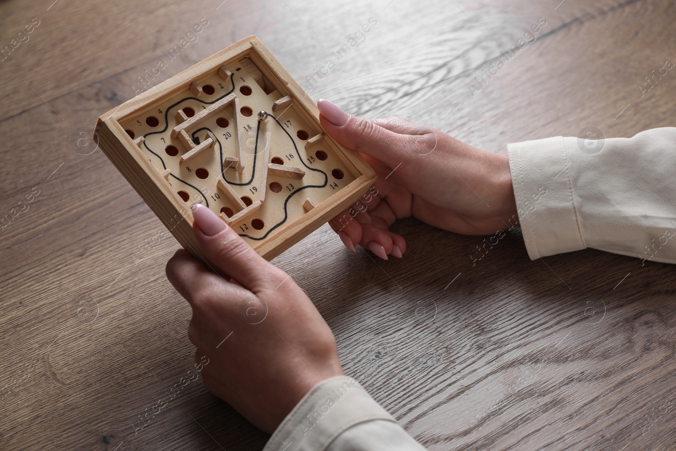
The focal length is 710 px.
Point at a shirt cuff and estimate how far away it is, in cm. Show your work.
Pixel: (545, 196)
Edge pixels: (537, 139), (554, 253)
Size in pixels = √((554 − 537)² + (253 − 139)²) = 115 px
Actual size ≈ 7.2 cm
Depth = focal length × actual size / size in pixels = 710 × 7.2 / 115 = 44.5 cm
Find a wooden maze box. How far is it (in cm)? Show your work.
Pixel: (234, 150)
Edge pixels: (102, 116), (366, 189)
Size in pixels = √((366 − 102)² + (189 − 116)²) = 274 px
Actual size ≈ 15.6 cm
Depth = focal length × actual size / size in pixels = 710 × 15.6 / 274 = 40.4 cm
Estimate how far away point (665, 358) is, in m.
0.431
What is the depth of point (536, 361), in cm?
42.8
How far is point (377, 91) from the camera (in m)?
0.534
